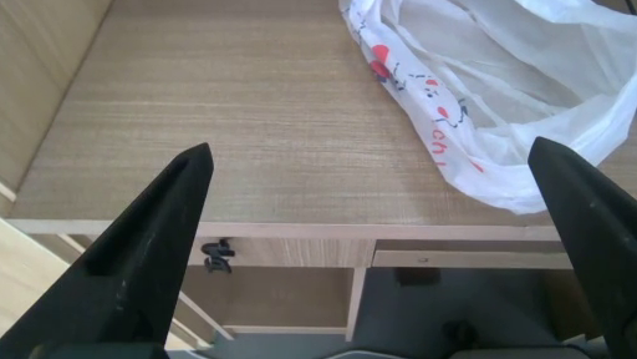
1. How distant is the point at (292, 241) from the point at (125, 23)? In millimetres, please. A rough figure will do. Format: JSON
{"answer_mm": 316}
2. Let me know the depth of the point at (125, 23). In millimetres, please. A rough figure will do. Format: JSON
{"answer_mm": 461}
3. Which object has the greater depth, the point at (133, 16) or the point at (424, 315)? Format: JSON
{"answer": "point at (424, 315)"}
